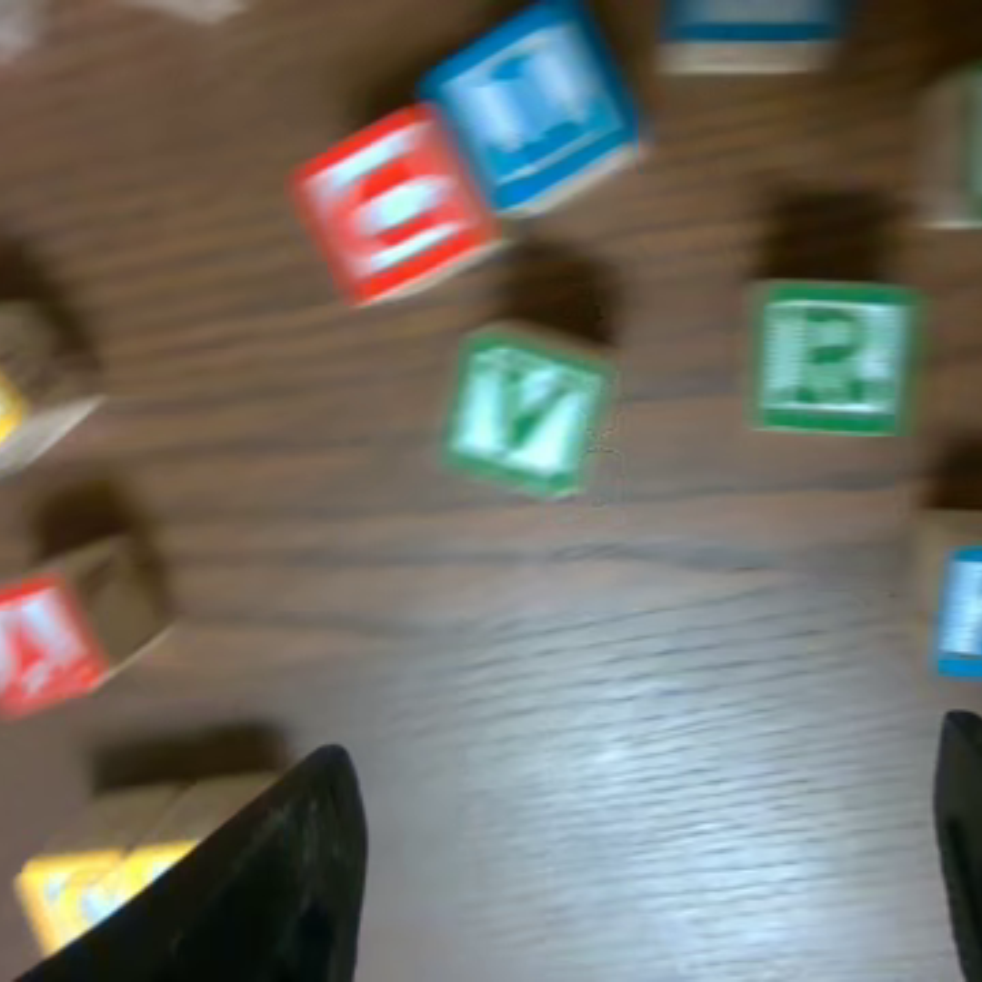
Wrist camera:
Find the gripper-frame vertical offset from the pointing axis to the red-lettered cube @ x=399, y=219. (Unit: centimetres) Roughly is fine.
up: 5 centimetres
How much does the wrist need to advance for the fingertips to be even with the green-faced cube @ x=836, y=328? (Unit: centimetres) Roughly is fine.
10 centimetres
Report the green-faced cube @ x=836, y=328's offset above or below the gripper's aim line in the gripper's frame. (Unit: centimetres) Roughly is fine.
up: 3 centimetres
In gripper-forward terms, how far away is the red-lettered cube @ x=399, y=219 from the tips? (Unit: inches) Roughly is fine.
4 inches
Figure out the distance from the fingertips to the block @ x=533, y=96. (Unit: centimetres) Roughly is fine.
13 centimetres
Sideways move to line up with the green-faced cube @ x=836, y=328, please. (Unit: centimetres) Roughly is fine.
right: 4 centimetres
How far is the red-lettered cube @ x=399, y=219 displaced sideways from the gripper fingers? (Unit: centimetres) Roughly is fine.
left: 5 centimetres
